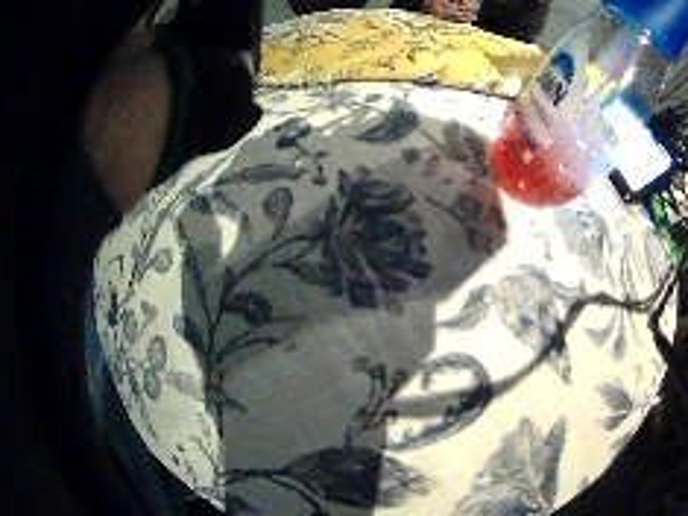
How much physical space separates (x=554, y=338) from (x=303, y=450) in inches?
6.21

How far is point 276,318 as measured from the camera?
4.89 inches

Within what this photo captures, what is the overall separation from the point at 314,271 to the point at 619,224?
0.282 meters

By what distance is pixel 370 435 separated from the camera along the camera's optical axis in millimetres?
97

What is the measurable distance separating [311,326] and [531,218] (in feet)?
0.532

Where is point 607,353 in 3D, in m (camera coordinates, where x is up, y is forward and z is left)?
(-0.072, 0.085, -0.177)

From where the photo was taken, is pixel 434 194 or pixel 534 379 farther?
pixel 434 194

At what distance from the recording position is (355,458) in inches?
3.65

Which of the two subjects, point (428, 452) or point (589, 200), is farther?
point (589, 200)

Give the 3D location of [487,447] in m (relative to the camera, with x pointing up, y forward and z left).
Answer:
(-0.103, 0.085, -0.066)

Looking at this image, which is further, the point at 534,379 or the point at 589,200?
the point at 589,200

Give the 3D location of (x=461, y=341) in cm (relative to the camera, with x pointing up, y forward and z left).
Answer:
(-4.4, 10.9, -5.8)

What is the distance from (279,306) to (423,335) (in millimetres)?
76

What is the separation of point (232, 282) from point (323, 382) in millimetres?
75

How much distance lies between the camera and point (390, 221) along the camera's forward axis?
0.458 feet

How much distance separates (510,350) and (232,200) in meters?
0.199

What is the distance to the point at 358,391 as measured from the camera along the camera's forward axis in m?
0.106

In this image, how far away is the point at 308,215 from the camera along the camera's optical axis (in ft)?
0.481

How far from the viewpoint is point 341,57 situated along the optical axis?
183mm

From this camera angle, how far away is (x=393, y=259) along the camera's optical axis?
5.13 inches

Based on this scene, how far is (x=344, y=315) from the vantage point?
0.399 feet
